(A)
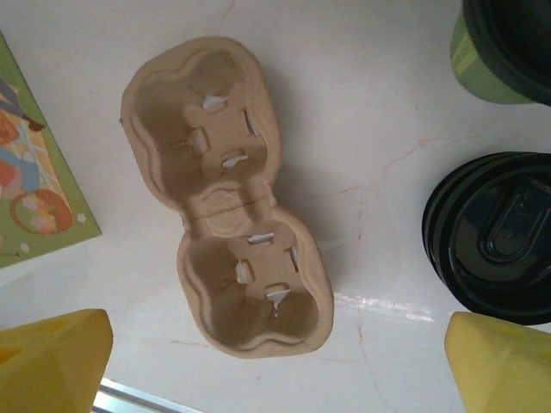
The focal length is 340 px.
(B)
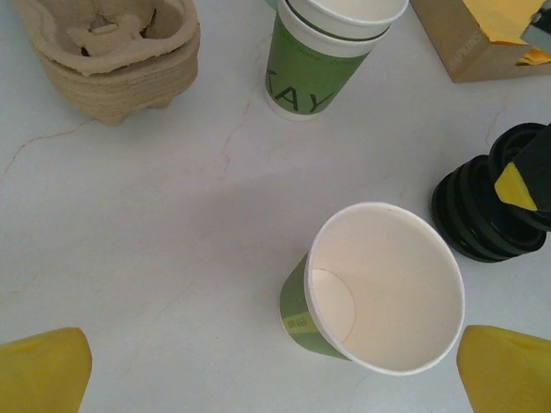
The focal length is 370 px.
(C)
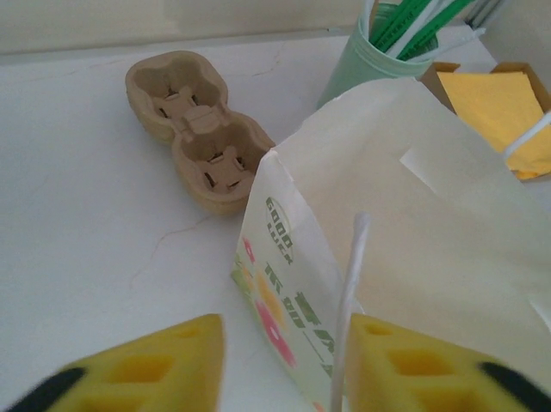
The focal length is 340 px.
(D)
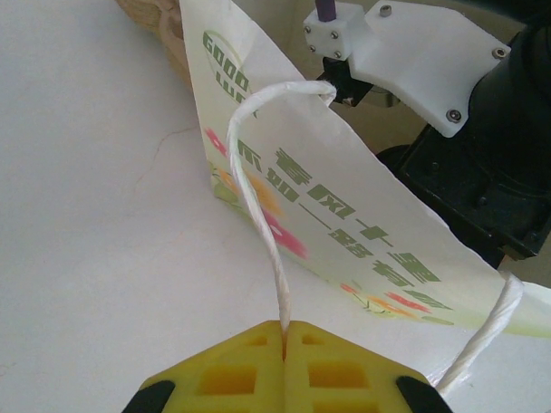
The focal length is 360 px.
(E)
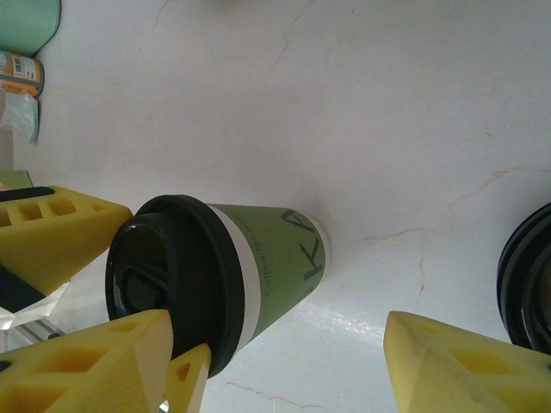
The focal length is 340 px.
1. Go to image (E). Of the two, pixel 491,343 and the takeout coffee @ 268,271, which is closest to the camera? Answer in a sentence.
Looking at pixel 491,343 and the takeout coffee @ 268,271, what sits nearer the lens is pixel 491,343.
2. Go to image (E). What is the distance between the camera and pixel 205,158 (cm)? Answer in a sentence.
The distance between the lens and pixel 205,158 is 30.2 cm.
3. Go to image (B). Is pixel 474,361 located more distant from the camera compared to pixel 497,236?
No
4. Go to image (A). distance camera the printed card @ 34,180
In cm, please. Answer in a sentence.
The printed card @ 34,180 lies at roughly 27.7 cm from the camera.
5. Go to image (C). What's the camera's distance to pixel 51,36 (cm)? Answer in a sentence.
Pixel 51,36 lies at roughly 47.8 cm from the camera.
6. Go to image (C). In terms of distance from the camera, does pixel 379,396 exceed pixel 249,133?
No
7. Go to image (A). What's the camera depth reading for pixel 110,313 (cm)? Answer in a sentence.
Measured from the camera, pixel 110,313 is 32.6 cm away.
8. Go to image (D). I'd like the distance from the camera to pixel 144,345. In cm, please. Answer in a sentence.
The range from the camera to pixel 144,345 is 32.1 cm.
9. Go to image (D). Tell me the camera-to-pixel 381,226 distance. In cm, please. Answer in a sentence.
The z-distance from the camera to pixel 381,226 is 14.7 cm.
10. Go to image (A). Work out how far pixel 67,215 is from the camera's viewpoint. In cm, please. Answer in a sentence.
Looking through the camera, pixel 67,215 is about 28.9 cm away.
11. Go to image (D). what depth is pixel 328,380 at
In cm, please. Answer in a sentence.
From where the picture was taken, pixel 328,380 is about 7.2 cm away.
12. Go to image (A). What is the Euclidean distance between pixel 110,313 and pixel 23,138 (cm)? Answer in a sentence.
A straight line from pixel 110,313 to pixel 23,138 would be 17.5 cm long.
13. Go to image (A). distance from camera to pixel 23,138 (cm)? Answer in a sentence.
From the lens, pixel 23,138 is about 28.4 cm away.
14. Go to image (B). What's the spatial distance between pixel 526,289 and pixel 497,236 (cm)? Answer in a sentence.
The actual distance between pixel 526,289 and pixel 497,236 is close to 9.6 cm.
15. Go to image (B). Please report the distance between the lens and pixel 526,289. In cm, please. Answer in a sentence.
Measured from the camera, pixel 526,289 is 34.2 cm away.
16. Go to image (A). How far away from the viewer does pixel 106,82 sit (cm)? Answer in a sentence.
Pixel 106,82 appears at a camera distance of 28.2 cm.
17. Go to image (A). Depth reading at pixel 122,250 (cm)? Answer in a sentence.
Measured from the camera, pixel 122,250 is 30.7 cm away.
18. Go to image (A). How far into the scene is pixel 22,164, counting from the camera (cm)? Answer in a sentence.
The z-distance from the camera to pixel 22,164 is 27.4 cm.
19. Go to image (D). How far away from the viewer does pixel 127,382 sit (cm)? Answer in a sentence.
The range from the camera to pixel 127,382 is 31.0 cm.
